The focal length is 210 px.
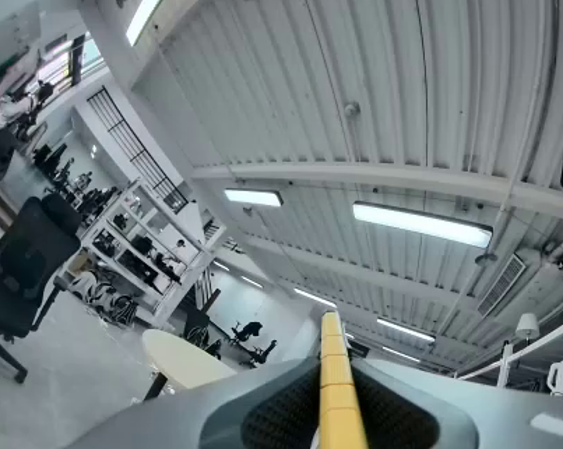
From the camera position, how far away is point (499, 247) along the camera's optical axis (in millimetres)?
1408

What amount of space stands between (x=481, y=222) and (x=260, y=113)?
8.229ft

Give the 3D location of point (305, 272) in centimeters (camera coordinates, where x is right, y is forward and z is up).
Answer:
(56.5, 512.3, -119.0)

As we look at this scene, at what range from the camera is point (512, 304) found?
1310 mm

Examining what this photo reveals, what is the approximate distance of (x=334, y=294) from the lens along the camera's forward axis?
5173mm

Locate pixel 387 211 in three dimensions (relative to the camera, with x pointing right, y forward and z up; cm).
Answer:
(88.5, 164.3, 13.2)

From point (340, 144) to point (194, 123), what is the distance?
7.808ft

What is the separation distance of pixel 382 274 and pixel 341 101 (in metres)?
2.544

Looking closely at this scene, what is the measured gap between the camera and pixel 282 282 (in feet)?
20.604

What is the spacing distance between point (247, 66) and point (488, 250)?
10.054 feet

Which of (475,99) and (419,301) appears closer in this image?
(475,99)

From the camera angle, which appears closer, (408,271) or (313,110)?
(313,110)

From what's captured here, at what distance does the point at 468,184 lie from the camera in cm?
119.0

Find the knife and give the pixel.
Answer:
[335, 417]

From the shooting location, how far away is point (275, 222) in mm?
4051

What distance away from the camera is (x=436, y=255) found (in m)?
2.067

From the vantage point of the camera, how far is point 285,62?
1.661 m

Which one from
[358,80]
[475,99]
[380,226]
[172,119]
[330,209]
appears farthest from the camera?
[172,119]
